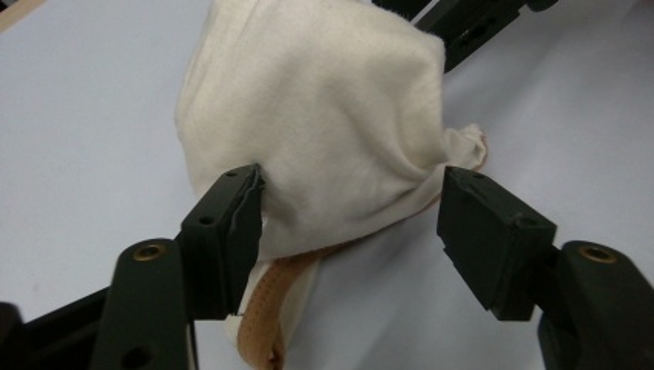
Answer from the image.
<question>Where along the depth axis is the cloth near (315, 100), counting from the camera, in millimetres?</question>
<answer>It's 82 mm away.</answer>
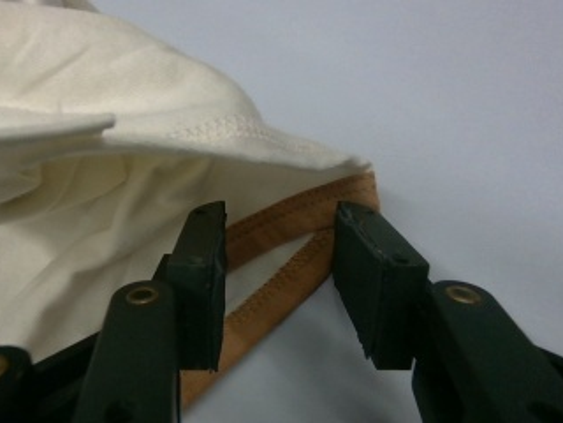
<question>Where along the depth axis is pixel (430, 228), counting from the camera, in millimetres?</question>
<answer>It's 118 mm away.</answer>
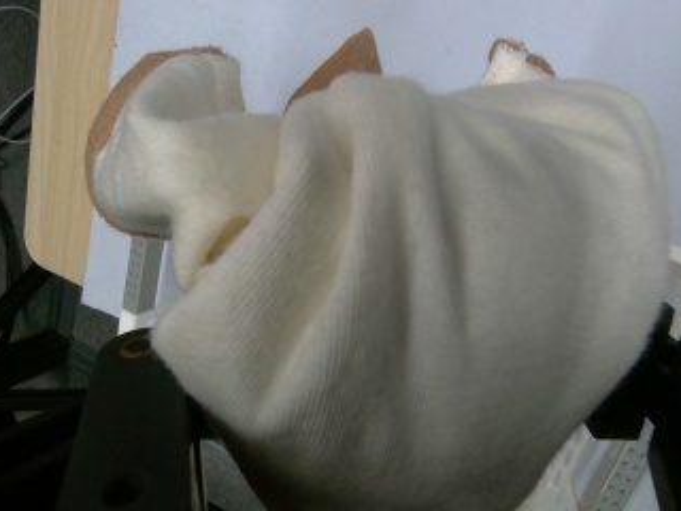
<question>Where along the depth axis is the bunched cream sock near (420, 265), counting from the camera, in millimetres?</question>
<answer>It's 60 mm away.</answer>
